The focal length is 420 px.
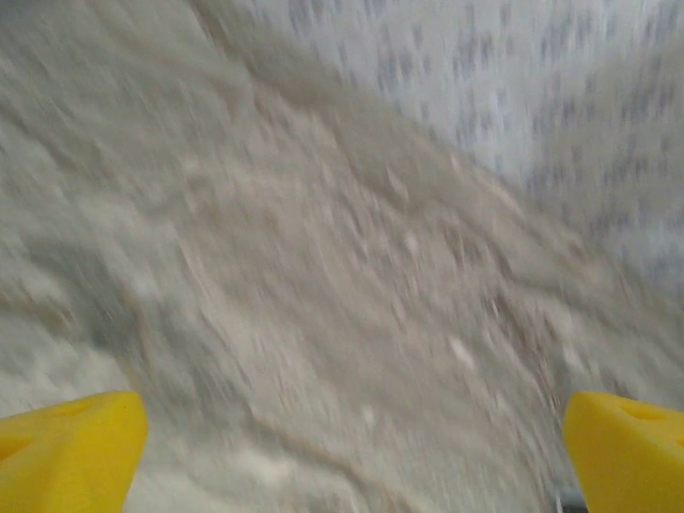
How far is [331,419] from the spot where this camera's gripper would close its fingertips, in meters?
0.209

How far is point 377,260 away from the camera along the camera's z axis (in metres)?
0.375

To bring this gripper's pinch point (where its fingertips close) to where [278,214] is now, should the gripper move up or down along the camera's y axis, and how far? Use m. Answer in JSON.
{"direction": "up", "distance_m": 0.070}

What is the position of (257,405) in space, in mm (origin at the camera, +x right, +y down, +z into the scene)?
(-58, 95, 269)

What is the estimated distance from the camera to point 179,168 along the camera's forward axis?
323mm

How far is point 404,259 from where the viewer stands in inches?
15.39

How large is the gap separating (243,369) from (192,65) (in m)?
0.278

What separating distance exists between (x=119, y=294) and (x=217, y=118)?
180mm

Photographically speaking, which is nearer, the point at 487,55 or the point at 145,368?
the point at 145,368

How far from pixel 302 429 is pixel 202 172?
20.7cm

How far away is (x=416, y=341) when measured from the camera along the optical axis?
35.3 cm

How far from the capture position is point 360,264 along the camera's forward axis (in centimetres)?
36.3

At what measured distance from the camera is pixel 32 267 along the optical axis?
24.4 centimetres

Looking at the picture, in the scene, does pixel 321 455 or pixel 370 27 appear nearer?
pixel 321 455

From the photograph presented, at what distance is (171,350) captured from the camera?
26.0 centimetres

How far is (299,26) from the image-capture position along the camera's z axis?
457 millimetres

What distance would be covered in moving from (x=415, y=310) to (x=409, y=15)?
29.8 centimetres

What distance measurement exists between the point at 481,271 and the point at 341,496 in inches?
10.25

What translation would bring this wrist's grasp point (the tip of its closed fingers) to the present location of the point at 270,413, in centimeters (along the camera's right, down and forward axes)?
(-5.1, 6.6, 17.7)

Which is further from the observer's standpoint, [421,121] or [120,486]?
[421,121]

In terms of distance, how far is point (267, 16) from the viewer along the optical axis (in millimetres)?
457

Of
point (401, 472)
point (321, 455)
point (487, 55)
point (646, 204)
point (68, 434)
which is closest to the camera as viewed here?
point (68, 434)

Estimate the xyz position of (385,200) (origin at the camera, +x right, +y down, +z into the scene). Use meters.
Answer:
(0.038, -0.056, 0.416)

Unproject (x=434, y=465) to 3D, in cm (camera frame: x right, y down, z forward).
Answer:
(6.4, 15.4, 30.7)

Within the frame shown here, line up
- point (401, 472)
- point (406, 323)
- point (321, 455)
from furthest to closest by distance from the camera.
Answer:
point (406, 323) → point (401, 472) → point (321, 455)

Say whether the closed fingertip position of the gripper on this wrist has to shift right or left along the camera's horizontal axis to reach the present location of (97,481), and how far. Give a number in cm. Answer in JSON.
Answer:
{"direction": "left", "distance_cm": 4.8}

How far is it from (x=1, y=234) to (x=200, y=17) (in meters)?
0.287
